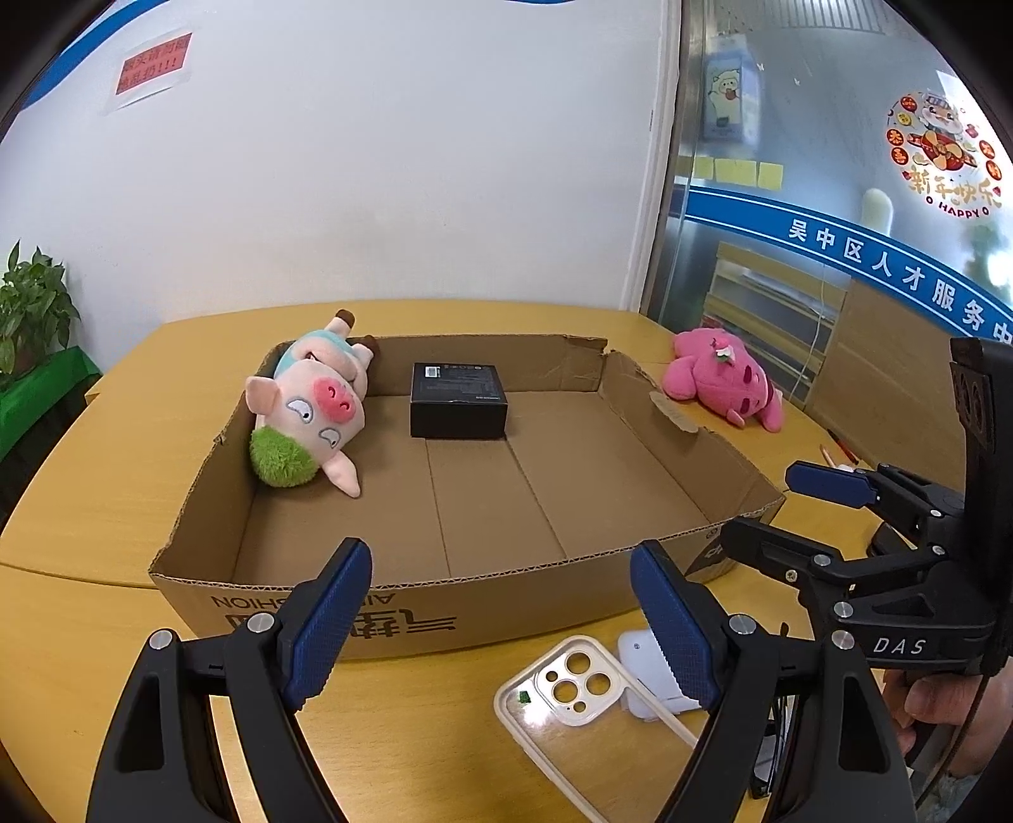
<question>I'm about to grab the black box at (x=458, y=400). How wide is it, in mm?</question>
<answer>around 97 mm</answer>
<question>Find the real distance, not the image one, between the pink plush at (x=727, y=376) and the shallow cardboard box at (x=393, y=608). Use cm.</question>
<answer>around 55.3 cm</answer>
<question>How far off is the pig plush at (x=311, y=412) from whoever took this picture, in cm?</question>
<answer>around 28.4 cm</answer>
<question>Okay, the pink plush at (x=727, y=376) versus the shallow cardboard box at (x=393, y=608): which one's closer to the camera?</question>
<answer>the shallow cardboard box</answer>
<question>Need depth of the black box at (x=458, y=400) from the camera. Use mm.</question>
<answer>around 386 mm</answer>
